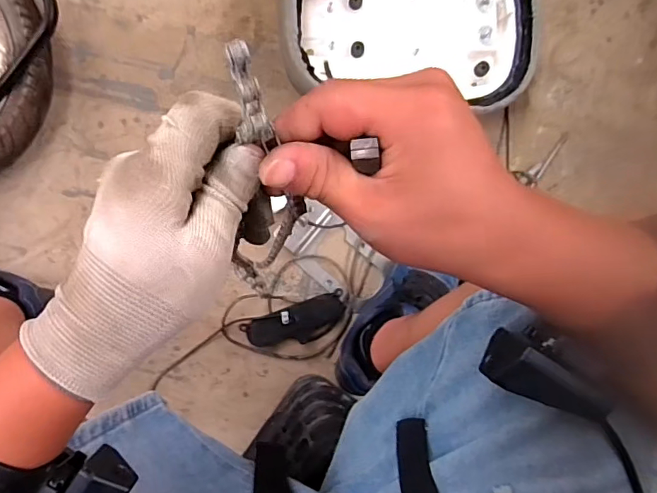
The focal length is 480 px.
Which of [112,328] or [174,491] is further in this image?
[174,491]

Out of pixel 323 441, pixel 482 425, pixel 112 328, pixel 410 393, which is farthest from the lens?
pixel 323 441

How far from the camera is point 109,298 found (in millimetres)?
205

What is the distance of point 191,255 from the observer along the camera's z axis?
0.207m

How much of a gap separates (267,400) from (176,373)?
0.160m

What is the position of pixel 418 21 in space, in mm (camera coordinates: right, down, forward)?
(130, -337, 810)

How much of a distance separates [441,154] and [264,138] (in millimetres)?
76

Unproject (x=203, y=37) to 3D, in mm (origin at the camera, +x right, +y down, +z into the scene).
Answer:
(-211, -341, 824)

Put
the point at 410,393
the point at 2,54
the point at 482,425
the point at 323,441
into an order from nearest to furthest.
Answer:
the point at 482,425
the point at 410,393
the point at 323,441
the point at 2,54

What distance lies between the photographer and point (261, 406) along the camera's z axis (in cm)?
78.6

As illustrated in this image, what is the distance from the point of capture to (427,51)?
801 millimetres

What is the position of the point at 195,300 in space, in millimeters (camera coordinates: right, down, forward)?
(-62, 25, 215)

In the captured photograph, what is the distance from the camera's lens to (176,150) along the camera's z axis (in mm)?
203

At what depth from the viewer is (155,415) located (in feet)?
1.378

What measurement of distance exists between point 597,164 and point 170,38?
785 millimetres

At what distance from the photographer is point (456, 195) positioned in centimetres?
21.5

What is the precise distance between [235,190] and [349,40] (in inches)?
24.46

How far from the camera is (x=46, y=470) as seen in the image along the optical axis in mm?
226

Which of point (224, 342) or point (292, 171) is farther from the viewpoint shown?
point (224, 342)

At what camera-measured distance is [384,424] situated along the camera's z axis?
459 millimetres

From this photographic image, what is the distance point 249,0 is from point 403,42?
26.3cm

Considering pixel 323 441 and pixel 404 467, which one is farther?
pixel 323 441

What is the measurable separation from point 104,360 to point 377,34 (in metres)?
0.711
